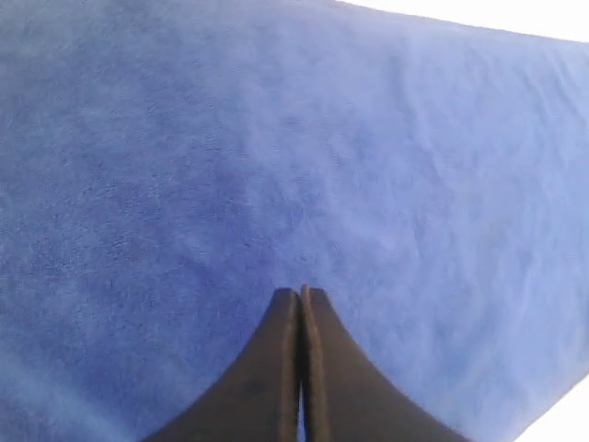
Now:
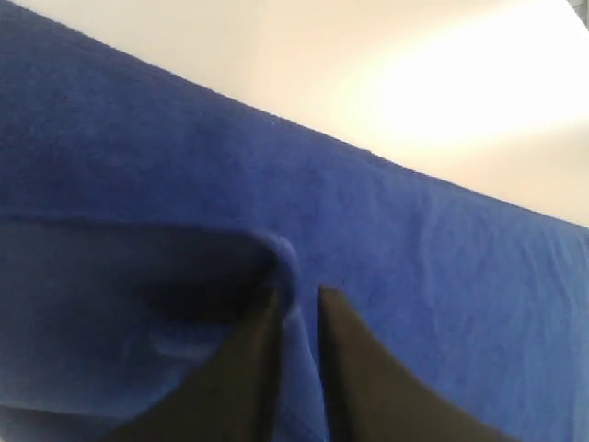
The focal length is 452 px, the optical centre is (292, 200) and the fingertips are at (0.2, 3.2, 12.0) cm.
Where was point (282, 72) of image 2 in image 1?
out of view
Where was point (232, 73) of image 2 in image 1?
out of view
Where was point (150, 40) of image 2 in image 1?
out of view
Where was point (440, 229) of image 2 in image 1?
[426, 69]
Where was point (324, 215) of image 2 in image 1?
[290, 73]
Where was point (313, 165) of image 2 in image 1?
[262, 20]
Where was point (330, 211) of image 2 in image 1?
[295, 67]
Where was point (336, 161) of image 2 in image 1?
[286, 11]
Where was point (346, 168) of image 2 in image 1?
[300, 16]
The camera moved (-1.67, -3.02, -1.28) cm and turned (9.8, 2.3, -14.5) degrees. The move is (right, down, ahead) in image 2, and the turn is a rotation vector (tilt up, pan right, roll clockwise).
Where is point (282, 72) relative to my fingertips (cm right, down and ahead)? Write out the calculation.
In image 1: out of view, so can't triangulate
Depth by eye: about 22.8 cm
Right of the camera = (x - centre x) * depth / focal length = (282 - 292) * 22.8 / 452 = -0.5 cm
Down from the camera = (y - centre y) * depth / focal length = (72 - 200) * 22.8 / 452 = -6.5 cm
From the fingertips = (right, down, depth) - fingertips = (-0.5, -6.5, 22.8) - (0.2, 3.2, 12.0) = (-0.7, -9.7, 10.8) cm
Is that point where the fingertips would close? no
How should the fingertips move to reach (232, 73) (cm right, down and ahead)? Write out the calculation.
In image 1: out of view, so can't triangulate
Depth by eye: about 20.9 cm
Right of the camera = (x - centre x) * depth / focal length = (232 - 292) * 20.9 / 452 = -2.8 cm
Down from the camera = (y - centre y) * depth / focal length = (73 - 200) * 20.9 / 452 = -5.9 cm
From the fingertips = (right, down, depth) - fingertips = (-2.8, -5.9, 20.9) - (0.2, 3.2, 12.0) = (-3.0, -9.1, 8.9) cm
Is that point where the fingertips would close? no
